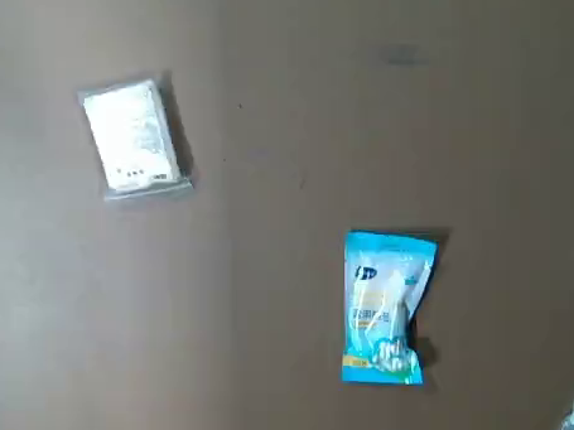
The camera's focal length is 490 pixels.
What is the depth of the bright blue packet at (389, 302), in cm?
56.1
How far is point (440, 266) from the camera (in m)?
0.53
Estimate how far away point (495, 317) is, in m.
0.54
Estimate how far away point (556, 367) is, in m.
0.56
